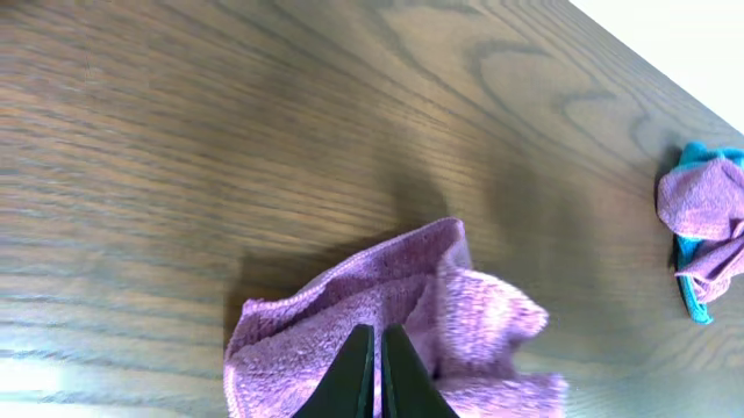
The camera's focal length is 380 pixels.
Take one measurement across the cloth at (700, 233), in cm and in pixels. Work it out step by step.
Physical span ≈ 21.2 cm
Edge pixels: (700, 144), (700, 322)
Apparent span = 322 − 144 = 178 px
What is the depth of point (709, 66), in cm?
45.0
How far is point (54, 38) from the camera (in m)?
0.16
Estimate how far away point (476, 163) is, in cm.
28.1
